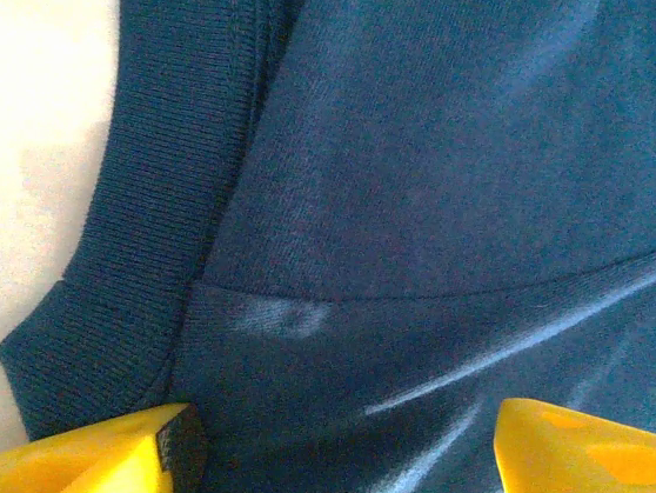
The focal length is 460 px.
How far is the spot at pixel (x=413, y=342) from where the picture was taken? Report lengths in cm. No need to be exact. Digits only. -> 10
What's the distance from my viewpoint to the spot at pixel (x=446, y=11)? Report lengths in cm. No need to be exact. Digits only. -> 10
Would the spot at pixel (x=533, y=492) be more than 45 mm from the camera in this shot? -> yep
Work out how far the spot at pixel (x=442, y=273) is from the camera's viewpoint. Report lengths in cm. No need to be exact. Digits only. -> 11
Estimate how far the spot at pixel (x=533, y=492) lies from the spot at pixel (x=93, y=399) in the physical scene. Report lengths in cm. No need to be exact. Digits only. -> 8
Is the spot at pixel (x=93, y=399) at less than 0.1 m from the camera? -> yep
